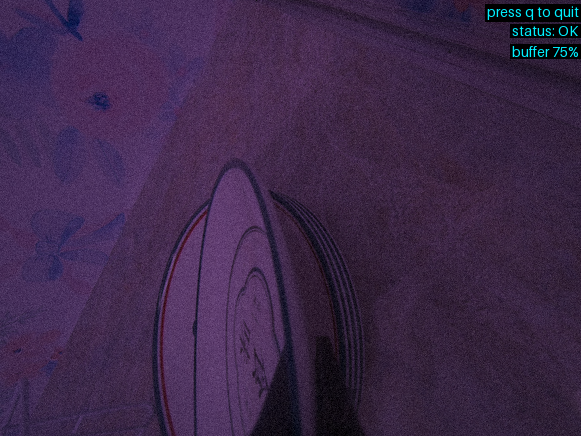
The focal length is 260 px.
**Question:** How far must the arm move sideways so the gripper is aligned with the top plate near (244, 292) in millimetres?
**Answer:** left by 37 mm

